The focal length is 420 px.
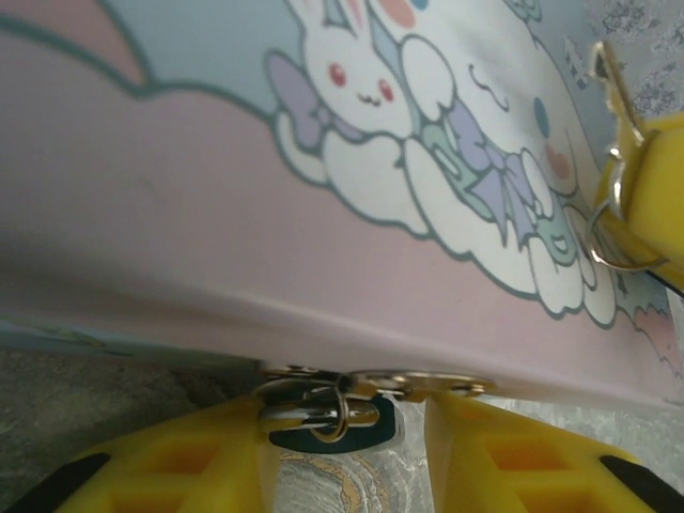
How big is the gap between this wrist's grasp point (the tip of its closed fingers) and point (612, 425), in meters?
0.242

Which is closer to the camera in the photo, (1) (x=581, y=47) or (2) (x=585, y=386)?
(2) (x=585, y=386)

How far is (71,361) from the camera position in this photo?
0.080 m

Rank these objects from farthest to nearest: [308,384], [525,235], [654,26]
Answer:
[654,26] → [308,384] → [525,235]

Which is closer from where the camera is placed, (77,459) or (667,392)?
(77,459)

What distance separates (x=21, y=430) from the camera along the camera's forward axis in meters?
0.073

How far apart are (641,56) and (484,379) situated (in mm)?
657

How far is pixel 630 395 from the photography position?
2.84 inches

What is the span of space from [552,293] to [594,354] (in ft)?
0.048

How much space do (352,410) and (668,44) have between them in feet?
2.166

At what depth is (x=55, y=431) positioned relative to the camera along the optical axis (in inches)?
3.00

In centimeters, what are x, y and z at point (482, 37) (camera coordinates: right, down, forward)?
(2.0, -3.3, 6.2)

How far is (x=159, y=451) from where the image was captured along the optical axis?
0.068 m

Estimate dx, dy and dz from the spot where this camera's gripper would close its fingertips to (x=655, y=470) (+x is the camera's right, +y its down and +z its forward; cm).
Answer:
(21.3, 11.3, 19.5)

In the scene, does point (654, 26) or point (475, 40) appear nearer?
point (475, 40)

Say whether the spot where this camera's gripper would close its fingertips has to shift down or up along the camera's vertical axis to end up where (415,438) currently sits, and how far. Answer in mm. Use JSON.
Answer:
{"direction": "down", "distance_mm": 25}

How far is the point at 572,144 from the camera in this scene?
78 millimetres

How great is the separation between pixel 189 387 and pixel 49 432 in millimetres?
26

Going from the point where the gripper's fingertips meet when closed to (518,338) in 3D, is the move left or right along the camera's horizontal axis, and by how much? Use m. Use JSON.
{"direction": "right", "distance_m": 0.021}

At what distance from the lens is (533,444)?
69 mm

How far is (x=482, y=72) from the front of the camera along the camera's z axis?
0.059 meters

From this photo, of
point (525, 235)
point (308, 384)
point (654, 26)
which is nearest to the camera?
point (525, 235)

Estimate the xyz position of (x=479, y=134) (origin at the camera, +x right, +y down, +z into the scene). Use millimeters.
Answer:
(17, -16, 55)

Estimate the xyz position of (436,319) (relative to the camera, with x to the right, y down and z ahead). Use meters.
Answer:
(0.010, 0.007, 0.046)

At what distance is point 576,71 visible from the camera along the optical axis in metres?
0.092

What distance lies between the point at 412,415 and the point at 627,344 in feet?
0.263
